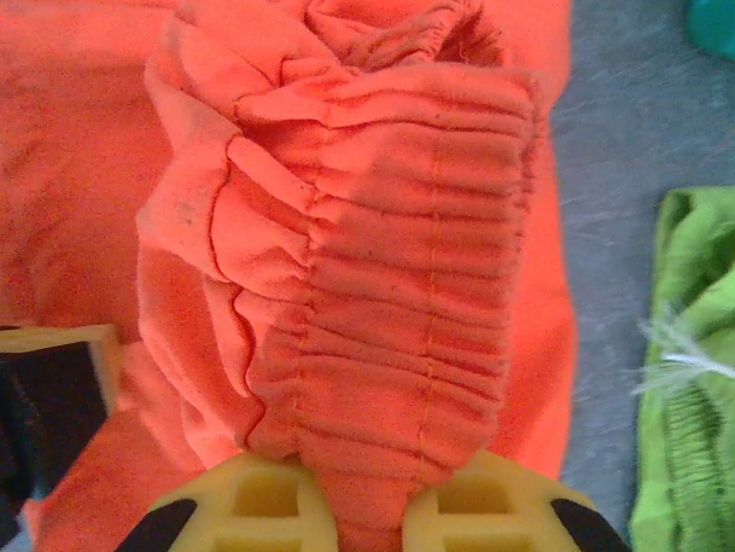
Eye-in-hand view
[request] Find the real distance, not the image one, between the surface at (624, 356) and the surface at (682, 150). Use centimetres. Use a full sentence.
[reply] The vector from the surface at (624, 356) to the surface at (682, 150) has a length of 13.4 centimeters.
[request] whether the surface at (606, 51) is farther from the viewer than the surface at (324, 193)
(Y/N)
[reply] Y.
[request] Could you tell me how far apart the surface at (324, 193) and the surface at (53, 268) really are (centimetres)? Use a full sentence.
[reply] The surface at (324, 193) and the surface at (53, 268) sit about 20.0 centimeters from each other.
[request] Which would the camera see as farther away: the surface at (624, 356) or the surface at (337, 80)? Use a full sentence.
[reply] Between the surface at (624, 356) and the surface at (337, 80), the greater distance from the camera belongs to the surface at (624, 356).
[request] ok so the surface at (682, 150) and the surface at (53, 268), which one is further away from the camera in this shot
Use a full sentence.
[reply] Of the surface at (682, 150) and the surface at (53, 268), the one sitting further away is the surface at (682, 150).
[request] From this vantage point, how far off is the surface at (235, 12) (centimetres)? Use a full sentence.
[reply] Measured from the camera, the surface at (235, 12) is 7.5 centimeters away.
